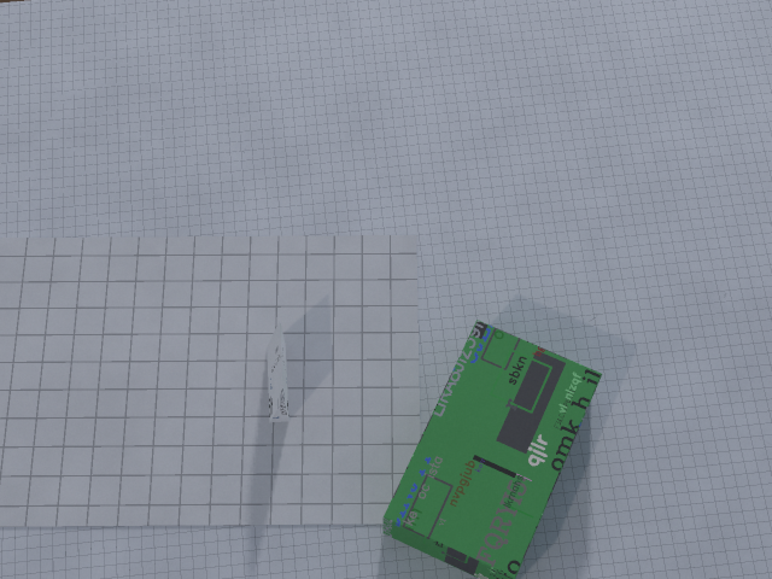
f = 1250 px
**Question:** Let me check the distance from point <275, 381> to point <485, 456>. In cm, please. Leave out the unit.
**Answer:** 14.8

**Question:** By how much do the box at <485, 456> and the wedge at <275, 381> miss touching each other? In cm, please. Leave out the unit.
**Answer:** 9.0

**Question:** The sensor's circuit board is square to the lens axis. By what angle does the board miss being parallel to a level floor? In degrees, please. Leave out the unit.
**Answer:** 23

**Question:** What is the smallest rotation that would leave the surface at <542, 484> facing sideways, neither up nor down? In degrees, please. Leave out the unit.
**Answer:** 90

